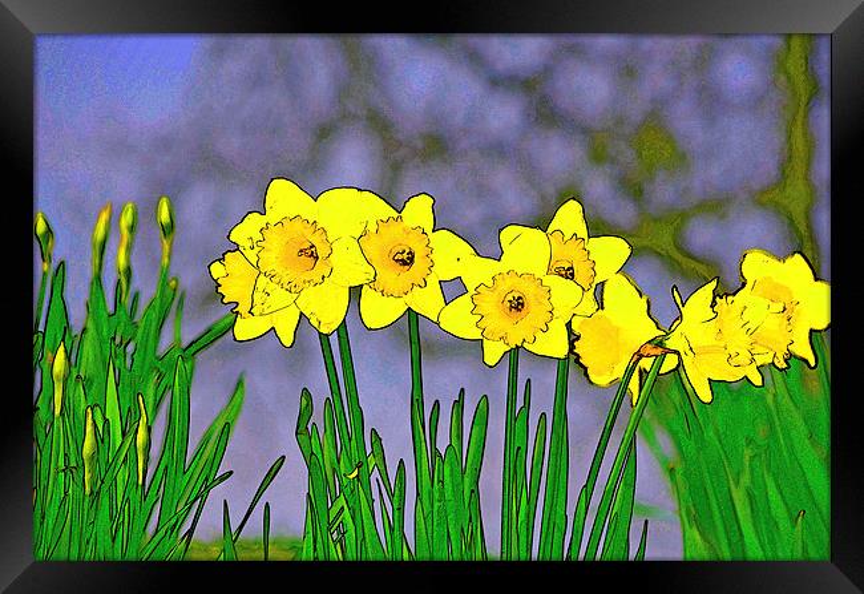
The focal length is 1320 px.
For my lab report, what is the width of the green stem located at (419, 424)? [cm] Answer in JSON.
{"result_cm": 1.0}
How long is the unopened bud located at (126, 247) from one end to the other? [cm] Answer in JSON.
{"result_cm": 7.1}
